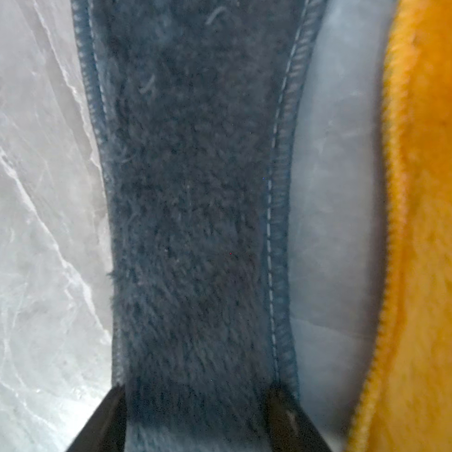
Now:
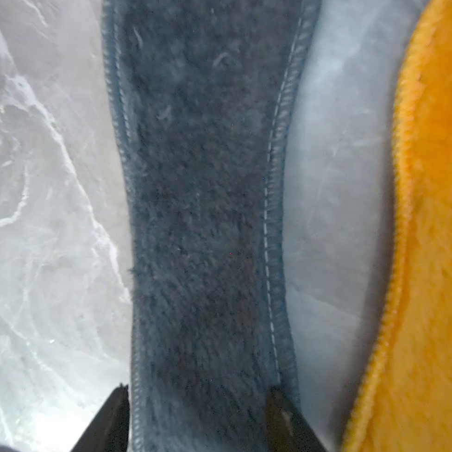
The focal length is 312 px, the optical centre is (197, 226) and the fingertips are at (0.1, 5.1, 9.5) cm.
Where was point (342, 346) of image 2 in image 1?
[348, 373]
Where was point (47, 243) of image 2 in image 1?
[19, 289]
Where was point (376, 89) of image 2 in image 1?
[360, 61]
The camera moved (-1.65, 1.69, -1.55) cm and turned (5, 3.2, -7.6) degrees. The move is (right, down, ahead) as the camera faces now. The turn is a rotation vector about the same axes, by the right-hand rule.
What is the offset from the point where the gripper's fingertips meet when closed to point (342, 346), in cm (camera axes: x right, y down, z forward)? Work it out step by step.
Match in image 1: (348, 373)
Lens distortion: small
Without the rotation = (348, 373) rotated by (-5, -3.2, 7.6) degrees = (311, 422)
Shift in y = 422 - 346 = 76 px
Pixels from centre = 422 - 226 = 196 px
Depth = (focal length × move down - pixels from centre × move ahead) / shift = (312 × 1.69 - 196 × (-1.55)) / 76 = (527.28 - (-303.8)) / 76 = 831.08 / 76 = 10.9 cm
Right of the camera ≈ 5.1 cm
Down from the camera ≈ 3.9 cm
From the fingertips = (right, down, depth) - fingertips = (5.1, 3.9, 10.9) - (0.1, 5.1, 9.5) = (5.0, -1.2, 1.4) cm
Is that point where the fingertips would close? no
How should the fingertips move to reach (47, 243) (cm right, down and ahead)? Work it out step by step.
Match in image 1: (19, 289)
Lens distortion: small
Without the rotation = (19, 289) rotated by (-5, -3.2, 7.6) degrees = (-18, 294)
Shift in x = -18 - 47 = -65 px
Pixels from centre = -18 - 197 = -215 px
Depth = (focal length × move right - pixels from centre × move ahead) / shift = (312 × (-1.65) - (-215) × (-1.55)) / (-65) = (-514.8 - 333.25) / (-65) = -848.05 / (-65) = 13.0 cm
Right of the camera = (x - centre x) × depth / focal length = (47 - 197) × 13.0 / 312 = -6.2 cm
Down from the camera = (y - centre y) × depth / focal length = (243 - 226) × 13.0 / 312 = 0.7 cm
From the fingertips = (right, down, depth) - fingertips = (-6.2, 0.7, 13.0) - (0.1, 5.1, 9.5) = (-6.3, -4.4, 3.5) cm
Is that point where the fingertips would close? no
